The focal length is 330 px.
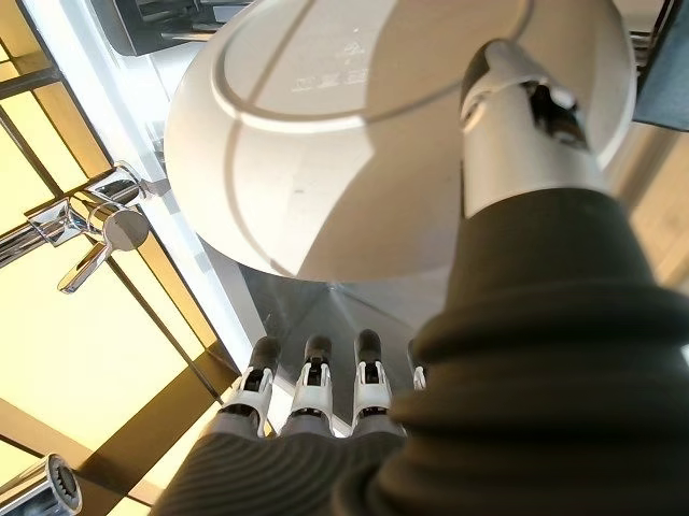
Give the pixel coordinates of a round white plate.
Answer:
(355, 140)

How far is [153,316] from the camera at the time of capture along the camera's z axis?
547 millimetres

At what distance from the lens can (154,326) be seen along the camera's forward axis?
55.6 cm

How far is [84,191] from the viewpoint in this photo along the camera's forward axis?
301 millimetres

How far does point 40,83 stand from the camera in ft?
0.972

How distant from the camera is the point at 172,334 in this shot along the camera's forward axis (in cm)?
59.6

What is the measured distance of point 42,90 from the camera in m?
0.309
